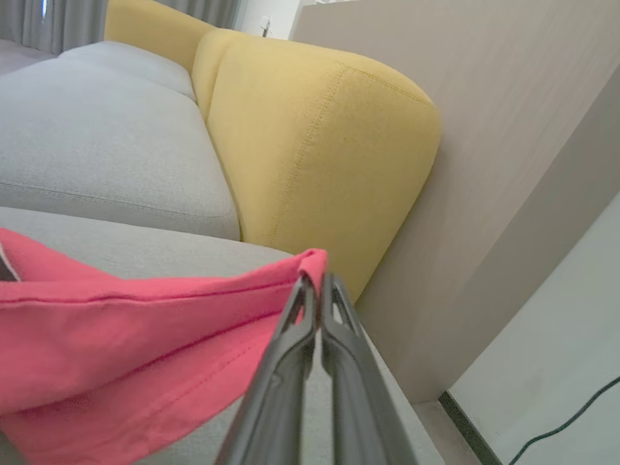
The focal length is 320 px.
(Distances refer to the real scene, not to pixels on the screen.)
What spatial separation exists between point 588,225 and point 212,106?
4.263ft

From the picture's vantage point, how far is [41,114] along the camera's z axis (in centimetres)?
61.6

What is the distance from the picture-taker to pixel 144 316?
0.415ft

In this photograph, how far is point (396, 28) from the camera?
87.9cm

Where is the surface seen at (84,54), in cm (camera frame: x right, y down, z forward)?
(-95.3, -75.4, 138.6)

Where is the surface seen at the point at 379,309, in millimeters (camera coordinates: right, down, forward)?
(165, 183, 744)

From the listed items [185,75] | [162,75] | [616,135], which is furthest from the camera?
[185,75]

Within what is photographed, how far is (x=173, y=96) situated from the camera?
4.120ft

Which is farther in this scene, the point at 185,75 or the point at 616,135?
the point at 185,75

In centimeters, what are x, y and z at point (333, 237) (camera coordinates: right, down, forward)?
(4.7, 1.2, 63.7)

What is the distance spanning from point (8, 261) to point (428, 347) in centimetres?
68.0

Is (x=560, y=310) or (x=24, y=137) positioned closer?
(x=24, y=137)

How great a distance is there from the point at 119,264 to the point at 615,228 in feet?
2.65

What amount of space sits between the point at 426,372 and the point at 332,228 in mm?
417

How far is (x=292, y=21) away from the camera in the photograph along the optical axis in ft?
5.37

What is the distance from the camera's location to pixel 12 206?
1.495 feet

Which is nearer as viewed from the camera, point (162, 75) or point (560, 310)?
point (560, 310)

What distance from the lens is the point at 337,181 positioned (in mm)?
577

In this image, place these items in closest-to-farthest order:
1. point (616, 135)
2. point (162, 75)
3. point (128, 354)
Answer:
point (128, 354) → point (616, 135) → point (162, 75)

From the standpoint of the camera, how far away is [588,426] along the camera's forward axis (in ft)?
1.81

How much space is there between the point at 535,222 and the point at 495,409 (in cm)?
46.8

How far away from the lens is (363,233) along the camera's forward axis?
660 mm

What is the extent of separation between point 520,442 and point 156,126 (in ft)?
3.73
